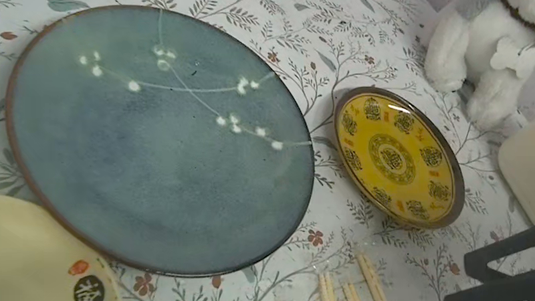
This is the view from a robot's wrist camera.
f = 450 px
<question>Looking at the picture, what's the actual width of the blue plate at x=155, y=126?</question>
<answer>7.9 in</answer>
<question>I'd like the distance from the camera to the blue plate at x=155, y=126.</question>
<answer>12.4 in</answer>
